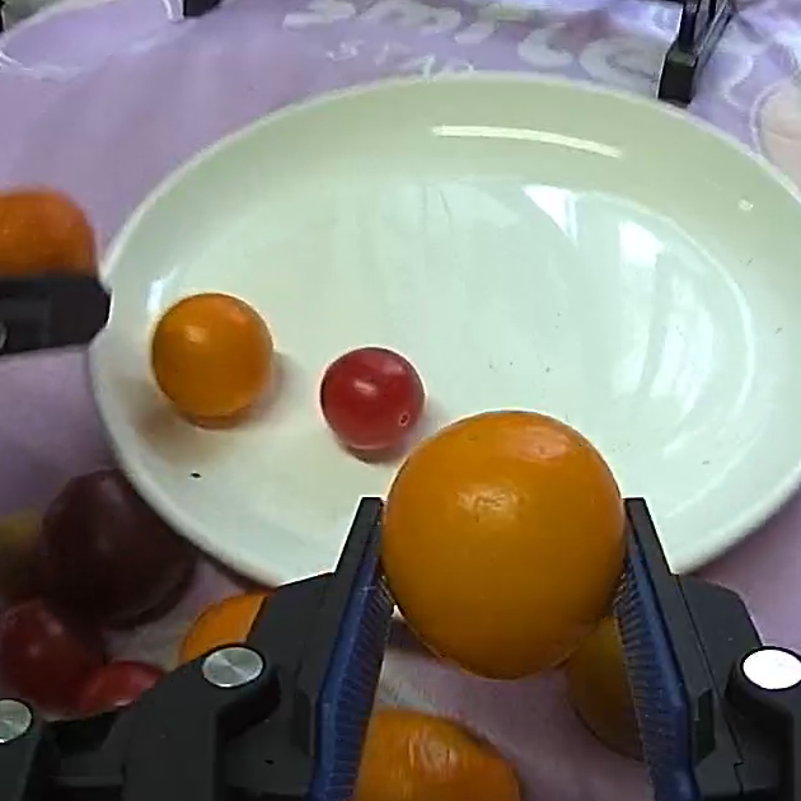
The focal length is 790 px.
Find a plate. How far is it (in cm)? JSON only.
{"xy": [757, 272], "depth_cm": 27.5}
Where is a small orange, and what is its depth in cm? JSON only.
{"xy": [212, 355], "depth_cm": 21.5}
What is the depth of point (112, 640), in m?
0.183
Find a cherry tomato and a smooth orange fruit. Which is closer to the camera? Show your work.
Cherry tomato: at (371, 397), depth ~ 21.4 cm
Smooth orange fruit: at (502, 539), depth ~ 10.0 cm
Depths: 10.0 < 21.4
Closer: smooth orange fruit
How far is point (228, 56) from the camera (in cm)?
41.3
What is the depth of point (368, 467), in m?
0.224
